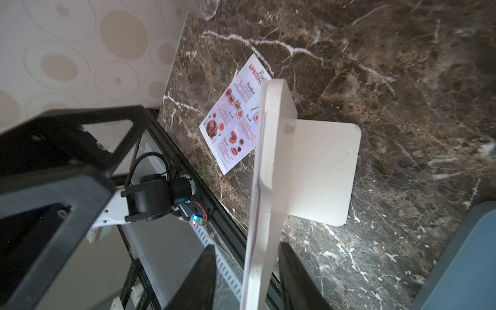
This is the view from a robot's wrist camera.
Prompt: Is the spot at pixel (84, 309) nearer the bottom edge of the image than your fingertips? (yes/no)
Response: yes

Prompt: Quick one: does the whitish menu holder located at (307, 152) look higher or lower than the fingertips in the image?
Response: higher

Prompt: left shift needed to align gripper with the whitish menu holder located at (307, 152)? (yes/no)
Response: no

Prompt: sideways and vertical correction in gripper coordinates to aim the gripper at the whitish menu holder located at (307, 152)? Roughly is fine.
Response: right: 10 centimeters, then down: 4 centimeters

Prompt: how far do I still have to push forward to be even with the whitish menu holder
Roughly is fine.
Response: 19 centimeters

